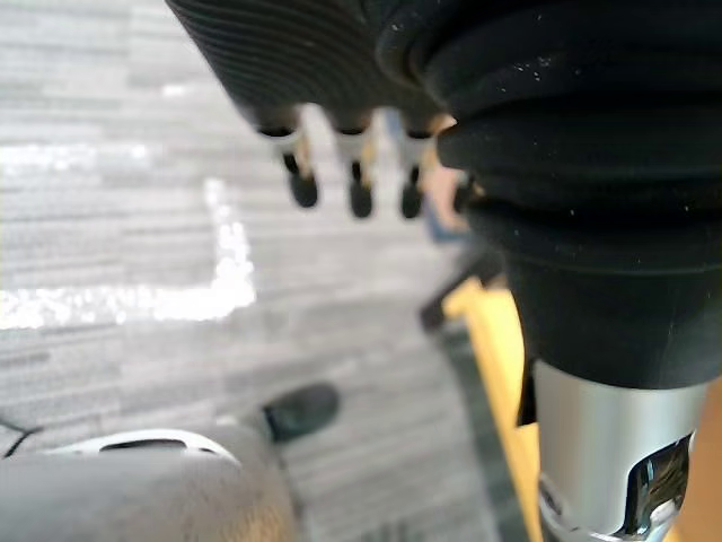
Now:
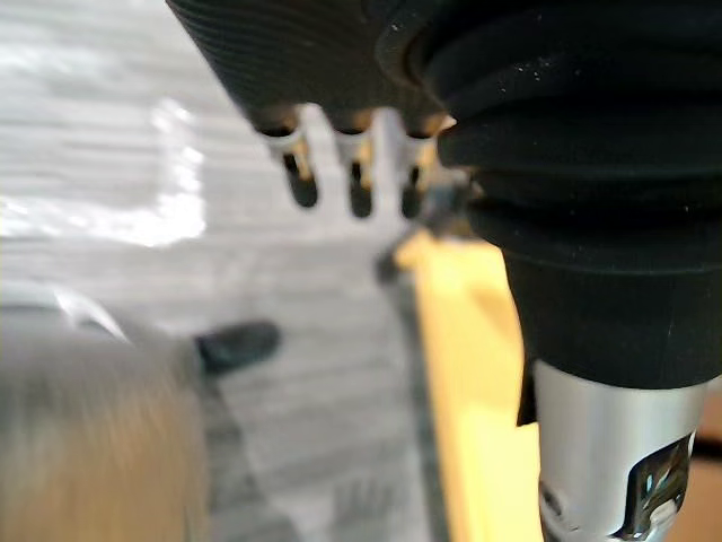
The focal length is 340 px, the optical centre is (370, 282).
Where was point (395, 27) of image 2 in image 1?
on the gripper
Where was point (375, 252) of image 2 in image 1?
[419, 303]
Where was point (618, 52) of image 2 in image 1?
on the gripper
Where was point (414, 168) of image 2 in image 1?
on the gripper
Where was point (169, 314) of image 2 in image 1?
[233, 386]
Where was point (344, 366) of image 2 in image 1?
[403, 421]
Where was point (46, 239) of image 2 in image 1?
[115, 326]
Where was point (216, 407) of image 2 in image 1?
[288, 478]
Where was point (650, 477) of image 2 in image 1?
on the gripper
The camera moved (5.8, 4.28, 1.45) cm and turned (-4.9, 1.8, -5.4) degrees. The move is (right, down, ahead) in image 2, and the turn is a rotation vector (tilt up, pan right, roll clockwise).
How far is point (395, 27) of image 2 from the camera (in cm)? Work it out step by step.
Match in image 1: it moves with the camera, so can't triangulate
Estimated depth ≈ 6.4 cm
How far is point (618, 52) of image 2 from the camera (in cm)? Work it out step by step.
Match in image 1: it moves with the camera, so can't triangulate
Estimated depth ≈ 4.4 cm
